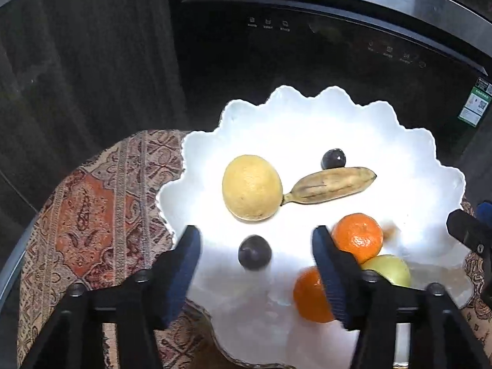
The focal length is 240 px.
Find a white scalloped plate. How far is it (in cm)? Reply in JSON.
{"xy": [394, 154], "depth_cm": 24.5}
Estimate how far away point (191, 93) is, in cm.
50.8
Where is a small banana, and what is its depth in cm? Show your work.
Pixel: (331, 185)
Opposite edges: (324, 169), (332, 200)
Size in the image = √((332 − 324)² + (200 − 169)²) = 32 px
Real size ≈ 3.1 cm
Distance from the camera = focal length × real size ÷ size in the image = 240 × 3.1 ÷ 32 = 23.2 cm
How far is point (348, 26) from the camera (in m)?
0.282
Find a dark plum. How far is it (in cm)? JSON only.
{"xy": [254, 251], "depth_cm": 18.5}
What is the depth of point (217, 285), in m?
0.162
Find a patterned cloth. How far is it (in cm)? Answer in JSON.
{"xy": [91, 223], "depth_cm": 22.4}
